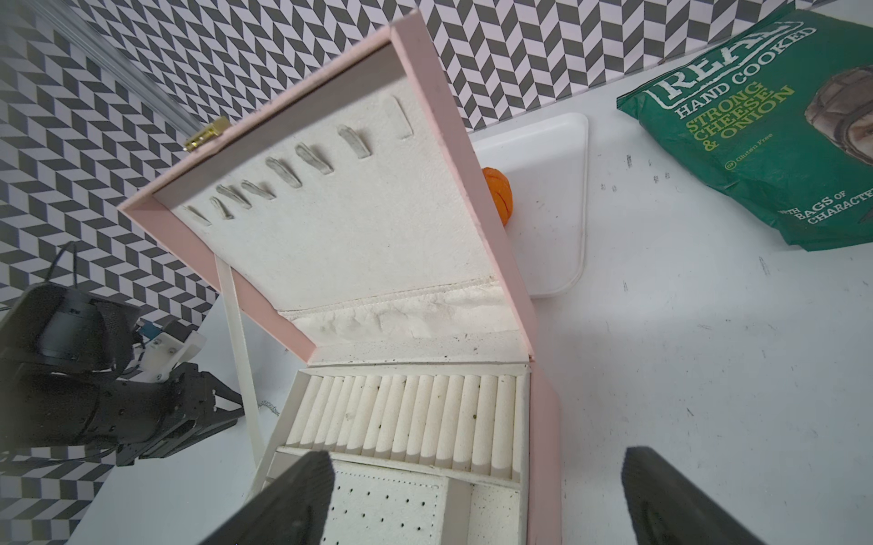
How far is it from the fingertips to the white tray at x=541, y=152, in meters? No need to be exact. 0.39 meters
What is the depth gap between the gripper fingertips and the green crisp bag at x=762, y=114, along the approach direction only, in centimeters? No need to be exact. 25 centimeters
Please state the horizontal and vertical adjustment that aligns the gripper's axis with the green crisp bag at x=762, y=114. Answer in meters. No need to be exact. right 0.27 meters, up 0.09 meters
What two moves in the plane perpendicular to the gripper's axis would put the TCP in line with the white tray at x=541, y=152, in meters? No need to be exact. right 0.11 meters, up 0.05 meters
